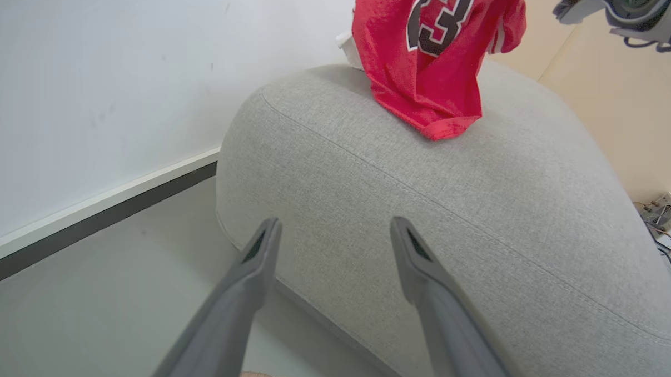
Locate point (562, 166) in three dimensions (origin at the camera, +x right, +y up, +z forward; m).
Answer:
(0.272, 0.026, 0.324)

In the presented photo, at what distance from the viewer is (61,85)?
32.6 centimetres

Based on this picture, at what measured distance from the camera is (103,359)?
1.076 feet

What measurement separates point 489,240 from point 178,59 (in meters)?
0.515

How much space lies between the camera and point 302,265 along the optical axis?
33.3 cm

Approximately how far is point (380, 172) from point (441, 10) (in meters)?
0.186

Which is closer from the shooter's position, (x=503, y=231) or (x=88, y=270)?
(x=503, y=231)

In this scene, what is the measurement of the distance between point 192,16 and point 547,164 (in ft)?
1.789

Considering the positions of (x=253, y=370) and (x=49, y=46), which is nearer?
(x=49, y=46)

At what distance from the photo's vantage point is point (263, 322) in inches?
16.96

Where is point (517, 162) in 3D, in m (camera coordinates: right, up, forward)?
(0.203, 0.029, 0.305)

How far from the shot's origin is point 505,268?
0.237m

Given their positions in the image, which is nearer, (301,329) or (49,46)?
(49,46)

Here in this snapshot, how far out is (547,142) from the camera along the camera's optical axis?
0.362 metres

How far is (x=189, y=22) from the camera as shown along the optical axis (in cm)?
43.0

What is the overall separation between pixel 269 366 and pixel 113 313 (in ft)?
0.808

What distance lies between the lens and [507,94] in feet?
1.593

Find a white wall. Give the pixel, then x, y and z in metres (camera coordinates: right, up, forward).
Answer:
(112, 75), at (-0.314, 0.160, 0.372)
